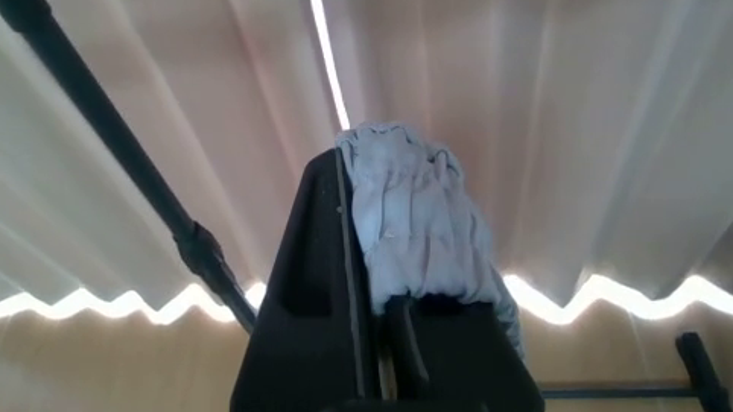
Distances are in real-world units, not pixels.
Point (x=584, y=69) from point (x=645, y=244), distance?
499 mm.

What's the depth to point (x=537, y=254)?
1066 mm.

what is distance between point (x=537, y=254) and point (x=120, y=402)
1041 mm.

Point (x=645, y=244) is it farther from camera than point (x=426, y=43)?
Yes.

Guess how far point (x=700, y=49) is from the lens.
674 mm.

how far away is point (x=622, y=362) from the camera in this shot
1127 mm.

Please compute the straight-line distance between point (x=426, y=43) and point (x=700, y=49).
350 mm.

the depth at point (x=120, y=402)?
1205 mm.

